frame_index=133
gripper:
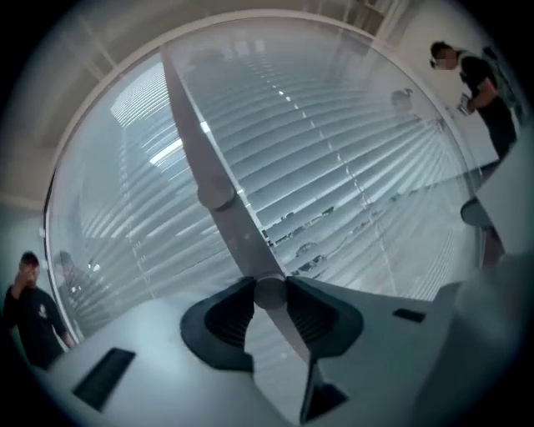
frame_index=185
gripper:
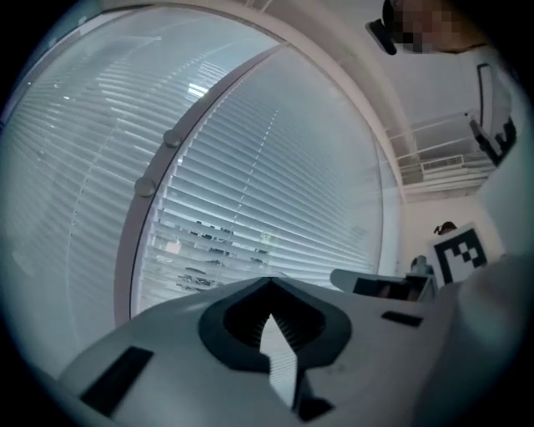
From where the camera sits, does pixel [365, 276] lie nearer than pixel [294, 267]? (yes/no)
yes
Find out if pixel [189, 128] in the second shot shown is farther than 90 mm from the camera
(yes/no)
yes
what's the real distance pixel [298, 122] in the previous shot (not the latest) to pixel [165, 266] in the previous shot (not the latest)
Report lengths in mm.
approx. 267 mm
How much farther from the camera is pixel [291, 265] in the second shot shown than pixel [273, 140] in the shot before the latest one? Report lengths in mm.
131 mm
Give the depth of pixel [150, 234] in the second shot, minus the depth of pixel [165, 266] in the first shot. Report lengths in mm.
25 mm
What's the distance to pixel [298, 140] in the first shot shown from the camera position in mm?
approx. 150 mm
